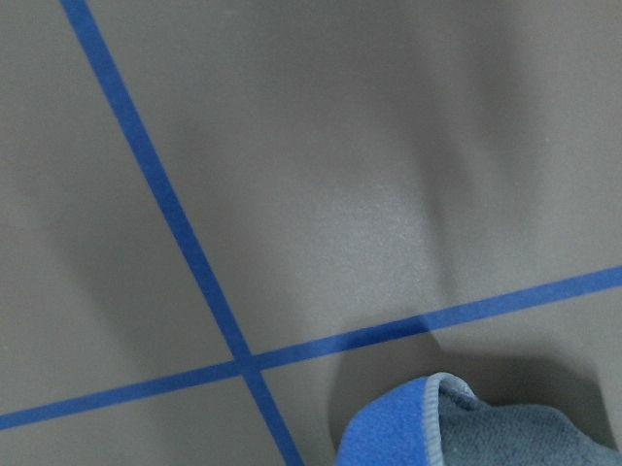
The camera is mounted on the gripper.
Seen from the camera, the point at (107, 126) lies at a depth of 19.2 centimetres.
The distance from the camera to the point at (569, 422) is 19.0 centimetres.
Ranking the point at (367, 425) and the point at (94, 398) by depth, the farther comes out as the point at (94, 398).
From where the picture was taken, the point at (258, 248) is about 20.7 centimetres away.
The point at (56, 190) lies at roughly 20.6 centimetres from the camera.
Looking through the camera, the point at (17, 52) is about 18.4 centimetres away.
